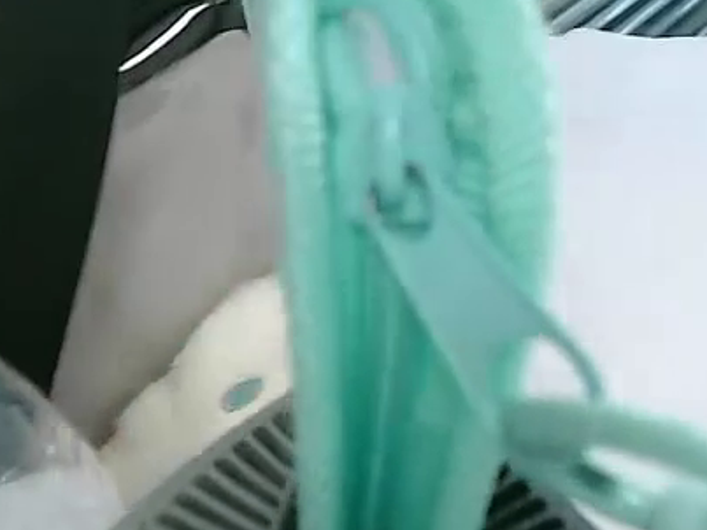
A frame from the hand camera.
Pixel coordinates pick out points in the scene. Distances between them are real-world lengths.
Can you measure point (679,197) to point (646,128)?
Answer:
Point (679,197) and point (646,128) are 6.3 cm apart.
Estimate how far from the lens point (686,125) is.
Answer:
From the lens, point (686,125) is about 37.5 cm away.
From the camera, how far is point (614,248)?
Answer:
Relative to the camera, point (614,248) sits at a depth of 32.7 cm.
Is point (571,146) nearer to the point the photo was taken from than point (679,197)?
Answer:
no
